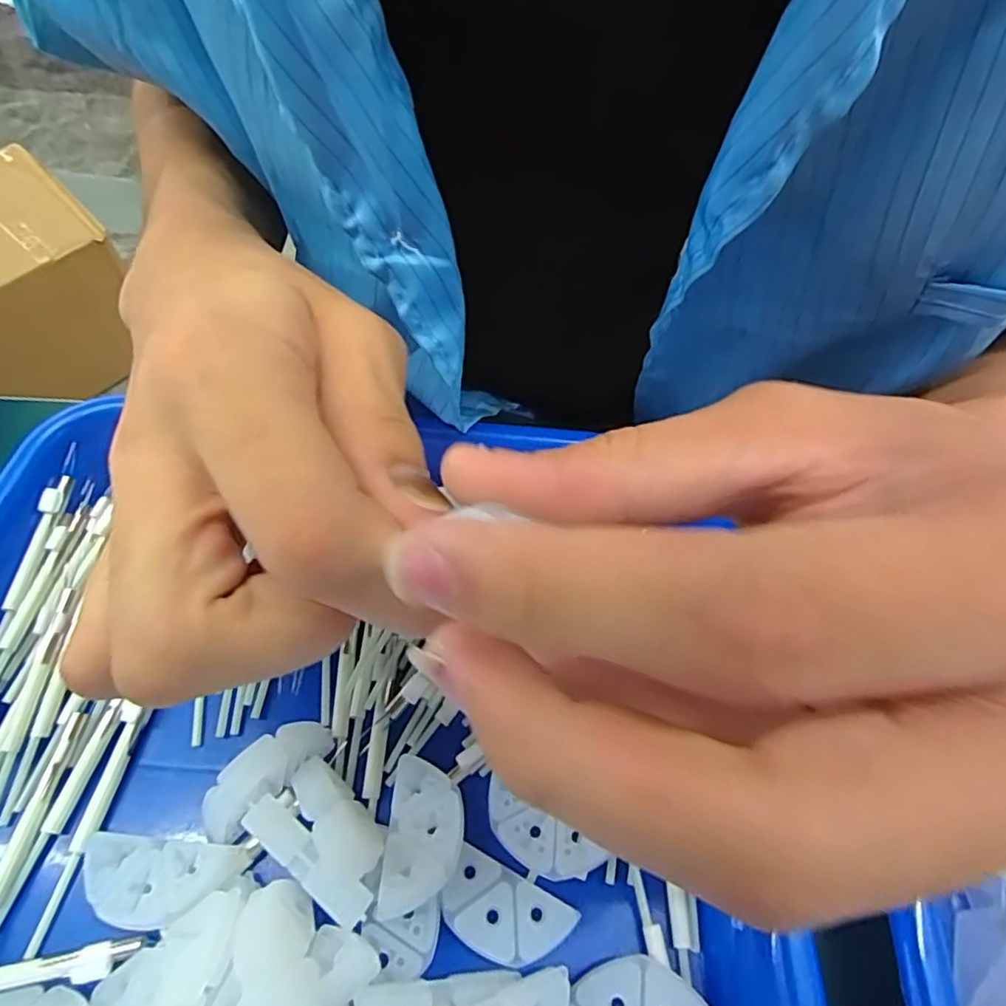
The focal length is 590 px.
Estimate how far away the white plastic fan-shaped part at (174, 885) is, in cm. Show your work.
Edges: (85, 849), (251, 863)
True size ≈ 4.2 cm
Size in the image = sqrt((251 - 85)^2 + (863 - 849)^2) = 167 px
Depth = focal length * true size / size in the image = 590 * 4.2 / 167 = 14.8 cm
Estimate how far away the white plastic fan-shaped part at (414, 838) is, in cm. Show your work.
Edges: (409, 754), (385, 921)
True size ≈ 4.5 cm
Size in the image = sqrt((409 - 385)^2 + (921 - 754)^2) = 169 px
Depth = focal length * true size / size in the image = 590 * 4.5 / 169 = 15.7 cm
